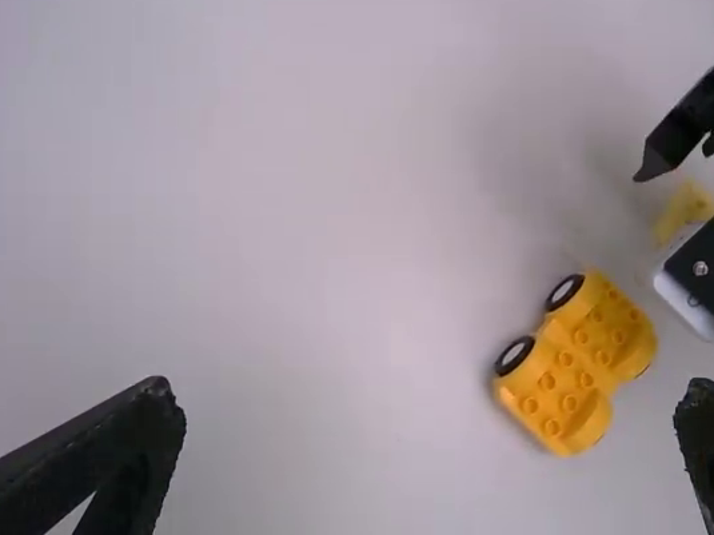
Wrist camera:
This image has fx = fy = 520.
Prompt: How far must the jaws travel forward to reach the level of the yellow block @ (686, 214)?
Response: Approximately 22.7 centimetres.

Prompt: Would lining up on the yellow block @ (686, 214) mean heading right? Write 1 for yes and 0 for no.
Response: 1

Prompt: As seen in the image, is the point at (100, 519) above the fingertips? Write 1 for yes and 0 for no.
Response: 0.

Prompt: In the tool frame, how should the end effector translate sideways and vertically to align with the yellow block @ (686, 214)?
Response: Right 16.6 centimetres; down 6.9 centimetres.

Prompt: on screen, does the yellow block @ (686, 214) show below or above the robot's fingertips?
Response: Above.

